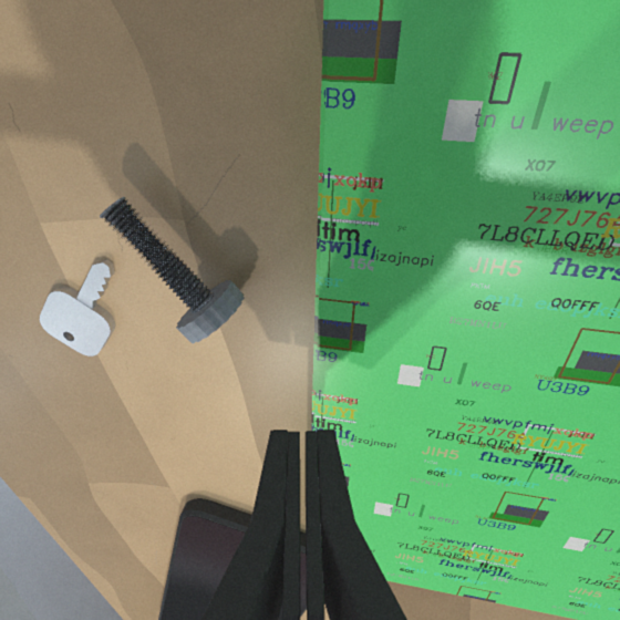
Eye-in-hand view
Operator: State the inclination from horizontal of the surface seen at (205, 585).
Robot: 0 degrees.
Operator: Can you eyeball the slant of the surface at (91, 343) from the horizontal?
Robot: 0 degrees.
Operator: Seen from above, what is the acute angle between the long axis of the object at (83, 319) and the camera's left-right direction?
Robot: 53 degrees.
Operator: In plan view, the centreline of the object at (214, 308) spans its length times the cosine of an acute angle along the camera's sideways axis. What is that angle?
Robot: 53 degrees.
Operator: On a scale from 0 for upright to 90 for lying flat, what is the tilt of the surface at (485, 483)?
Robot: 90 degrees.
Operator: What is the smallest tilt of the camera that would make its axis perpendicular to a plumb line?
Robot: 55 degrees.
